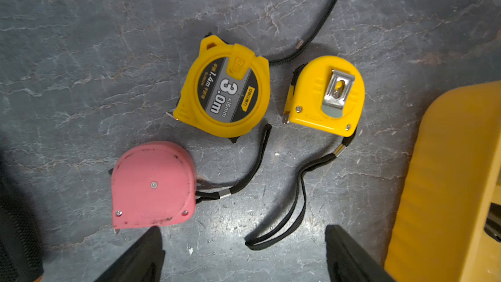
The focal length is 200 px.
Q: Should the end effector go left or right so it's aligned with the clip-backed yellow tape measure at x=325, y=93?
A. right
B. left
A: A
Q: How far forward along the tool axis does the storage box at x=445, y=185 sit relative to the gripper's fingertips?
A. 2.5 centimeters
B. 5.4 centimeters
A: B
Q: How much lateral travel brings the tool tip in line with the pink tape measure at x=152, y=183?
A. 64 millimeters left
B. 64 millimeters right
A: A
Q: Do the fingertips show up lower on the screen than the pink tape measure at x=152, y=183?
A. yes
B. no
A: A
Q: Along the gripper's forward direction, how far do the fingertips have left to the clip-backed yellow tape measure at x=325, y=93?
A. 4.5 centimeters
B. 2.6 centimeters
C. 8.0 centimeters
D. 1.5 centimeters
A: C
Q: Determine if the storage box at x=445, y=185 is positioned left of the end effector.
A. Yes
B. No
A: B
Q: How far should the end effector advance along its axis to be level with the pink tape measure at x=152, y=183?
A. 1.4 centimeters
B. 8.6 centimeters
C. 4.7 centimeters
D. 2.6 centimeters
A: C
